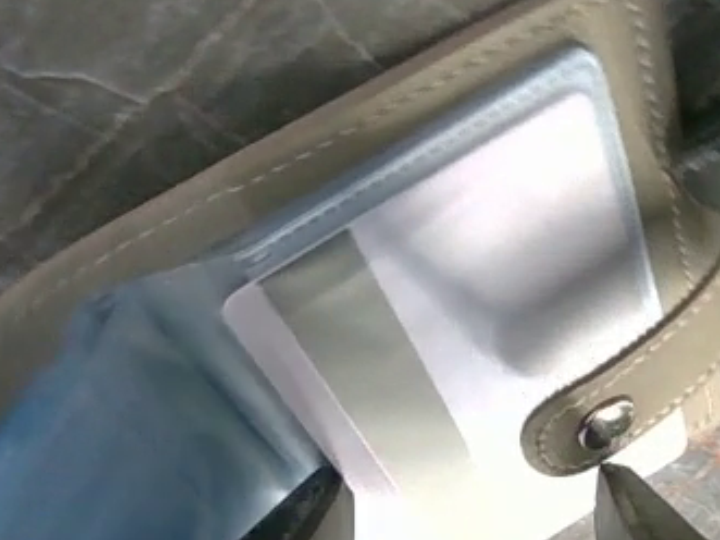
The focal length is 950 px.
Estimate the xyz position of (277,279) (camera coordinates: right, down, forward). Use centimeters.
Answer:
(-1.0, 0.1, 12.0)

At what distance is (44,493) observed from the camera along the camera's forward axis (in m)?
0.114

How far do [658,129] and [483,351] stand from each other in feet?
0.129

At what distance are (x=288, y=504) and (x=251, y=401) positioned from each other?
0.050 feet

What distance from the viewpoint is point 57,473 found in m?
0.115

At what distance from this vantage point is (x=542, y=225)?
0.128m

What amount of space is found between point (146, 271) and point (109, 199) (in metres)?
0.010

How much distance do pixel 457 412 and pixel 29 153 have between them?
0.067m

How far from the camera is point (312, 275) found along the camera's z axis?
121 mm

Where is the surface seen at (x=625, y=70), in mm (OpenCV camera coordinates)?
(35, -26, 122)

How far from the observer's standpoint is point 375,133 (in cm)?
11.7

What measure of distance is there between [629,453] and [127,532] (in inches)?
3.23

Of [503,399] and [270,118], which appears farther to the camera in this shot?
[503,399]

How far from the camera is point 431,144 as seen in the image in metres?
0.118

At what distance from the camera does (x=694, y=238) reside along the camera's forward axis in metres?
0.136

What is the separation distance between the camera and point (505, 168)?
12.2 centimetres

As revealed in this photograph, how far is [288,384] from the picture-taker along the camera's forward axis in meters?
0.128

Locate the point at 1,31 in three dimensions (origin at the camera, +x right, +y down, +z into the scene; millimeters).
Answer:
(-36, -24, 105)

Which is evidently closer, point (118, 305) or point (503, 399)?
point (118, 305)
